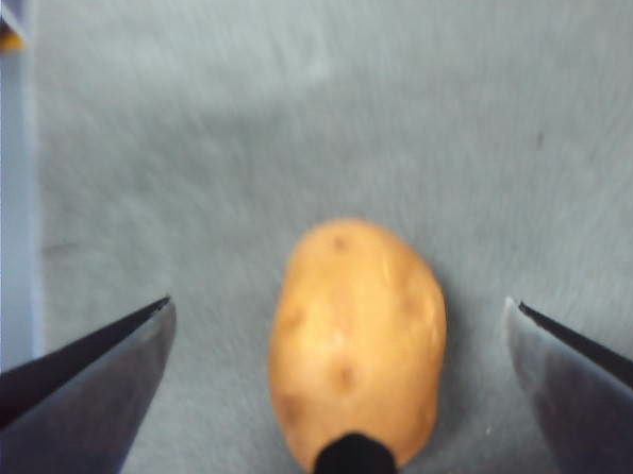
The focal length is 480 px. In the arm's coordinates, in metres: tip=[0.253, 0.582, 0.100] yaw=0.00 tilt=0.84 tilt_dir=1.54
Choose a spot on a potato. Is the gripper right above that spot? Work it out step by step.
Potato: pixel (357, 341)
Where the gripper would land: (345, 328)
Error right in the image ~ 0.004 m
Error up in the image ~ -0.004 m
Image right, in the arm's axes = (cos(yaw), sin(yaw)) = (cos(0.00), sin(0.00)) = (1.000, 0.000)
Image up, in the arm's axes = (-sin(yaw), cos(yaw)) = (0.000, 1.000)
Move = error right * image right + error up * image up = 0.004 * (1.000, 0.000) + (-0.004) * (0.000, 1.000) = (0.004, -0.004) m
Goal = tip + move = (0.253, 0.582) + (0.004, -0.004) = (0.257, 0.578) m
Distance to move = sqrt(0.004**2 + (-0.004)**2) = 0.006 m
Lined up (within 0.02 m)? 0.006 < 0.02, so yes
